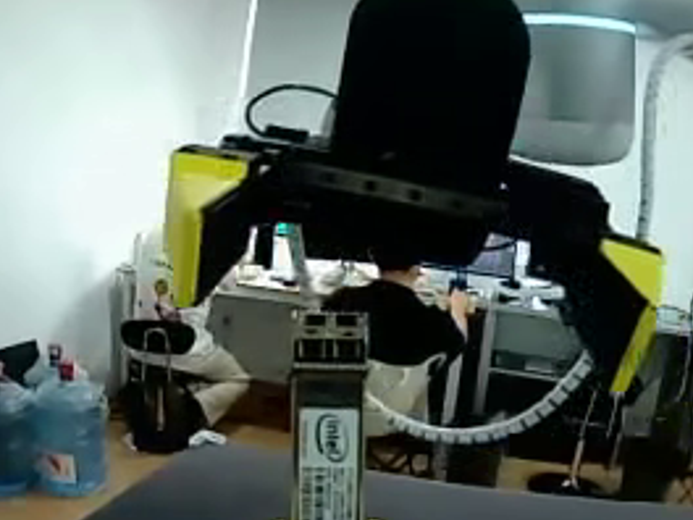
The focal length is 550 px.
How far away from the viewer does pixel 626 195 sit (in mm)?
2677

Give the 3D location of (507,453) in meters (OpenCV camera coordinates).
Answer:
(0.786, 0.912, 2.462)

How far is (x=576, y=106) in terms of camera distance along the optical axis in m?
0.274

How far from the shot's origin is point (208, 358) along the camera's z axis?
7.338 ft

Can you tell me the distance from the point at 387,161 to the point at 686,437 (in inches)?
105.90

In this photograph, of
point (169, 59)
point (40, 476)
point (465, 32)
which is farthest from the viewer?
point (169, 59)

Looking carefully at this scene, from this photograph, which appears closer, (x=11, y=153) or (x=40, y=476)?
(x=40, y=476)

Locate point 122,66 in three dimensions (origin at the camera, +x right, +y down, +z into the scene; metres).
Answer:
(-1.148, -1.031, 2.591)

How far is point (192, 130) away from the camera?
127.67 inches

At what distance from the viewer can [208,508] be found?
500 millimetres

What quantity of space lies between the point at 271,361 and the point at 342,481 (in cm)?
290.2

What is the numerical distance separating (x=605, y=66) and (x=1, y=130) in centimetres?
234.5

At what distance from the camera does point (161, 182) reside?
301.2cm

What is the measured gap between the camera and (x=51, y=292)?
2292 mm

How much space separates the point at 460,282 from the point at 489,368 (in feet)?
1.440

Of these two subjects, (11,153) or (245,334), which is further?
(245,334)

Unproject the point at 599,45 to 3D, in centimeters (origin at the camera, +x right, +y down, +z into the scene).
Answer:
(13.7, -11.9, 26.3)

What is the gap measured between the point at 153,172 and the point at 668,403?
9.722ft

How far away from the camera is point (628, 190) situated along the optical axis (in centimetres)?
267.1

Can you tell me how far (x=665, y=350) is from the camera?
2365mm

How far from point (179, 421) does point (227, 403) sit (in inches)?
9.18

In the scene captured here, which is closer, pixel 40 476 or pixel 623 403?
pixel 40 476

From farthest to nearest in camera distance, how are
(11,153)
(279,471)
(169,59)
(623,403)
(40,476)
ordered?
(169,59), (11,153), (623,403), (40,476), (279,471)
